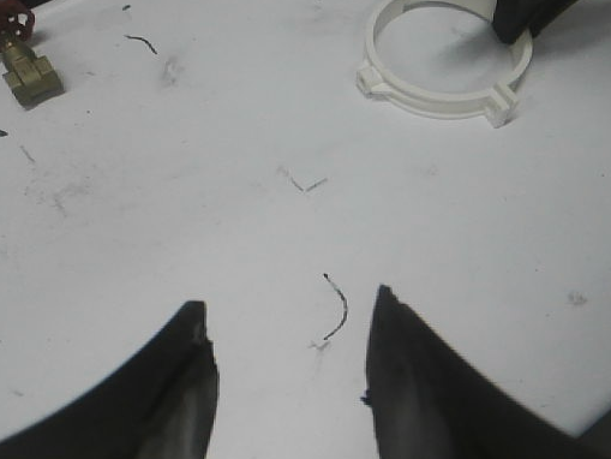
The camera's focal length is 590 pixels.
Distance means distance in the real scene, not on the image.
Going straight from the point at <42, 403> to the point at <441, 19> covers 39.0cm.
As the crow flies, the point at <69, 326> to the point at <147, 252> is 6.2cm.
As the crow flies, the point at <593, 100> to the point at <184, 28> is 31.5cm.
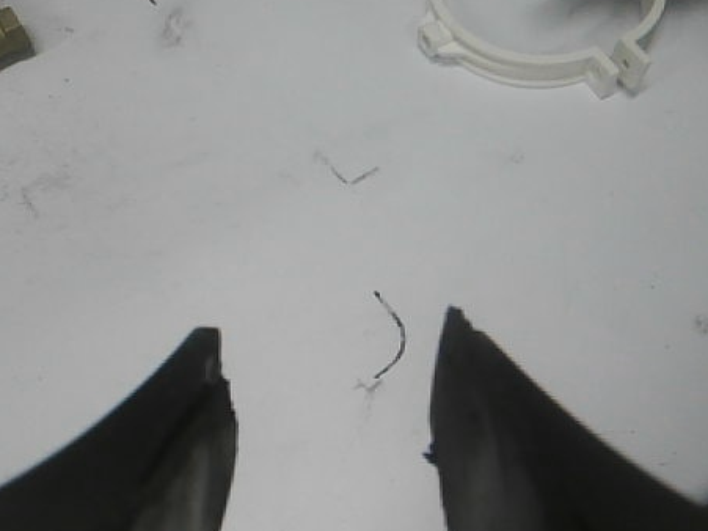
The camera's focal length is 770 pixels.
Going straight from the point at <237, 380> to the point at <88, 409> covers 6.6cm.
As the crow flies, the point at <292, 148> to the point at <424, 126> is 7.1cm.
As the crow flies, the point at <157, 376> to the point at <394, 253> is 27.7cm.
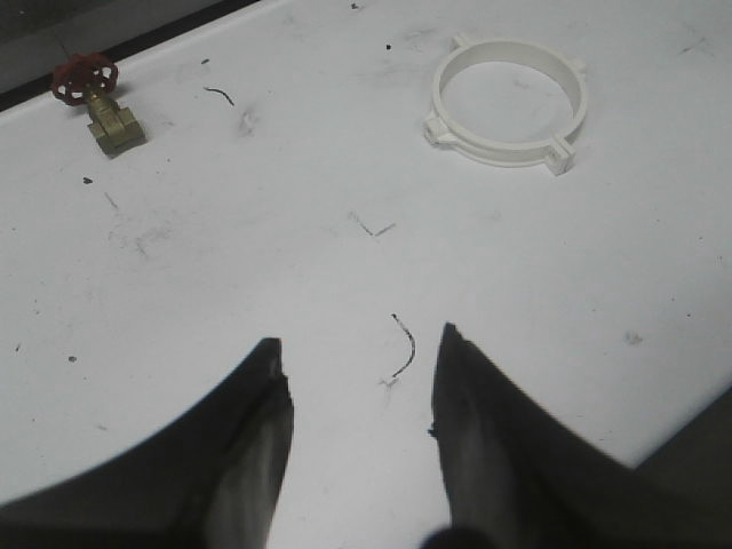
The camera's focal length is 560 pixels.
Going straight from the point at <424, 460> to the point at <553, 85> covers 31.7cm.
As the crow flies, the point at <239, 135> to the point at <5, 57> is 19.9cm.
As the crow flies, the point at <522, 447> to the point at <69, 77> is 46.2cm.
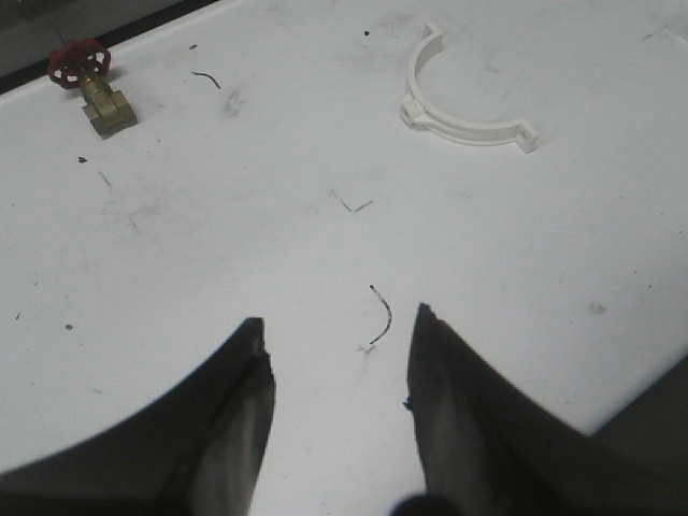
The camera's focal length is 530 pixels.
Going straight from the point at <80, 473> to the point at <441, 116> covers 38.8cm.
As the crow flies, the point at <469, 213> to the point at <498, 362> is 11.2cm.
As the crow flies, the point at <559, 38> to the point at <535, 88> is 6.9cm.
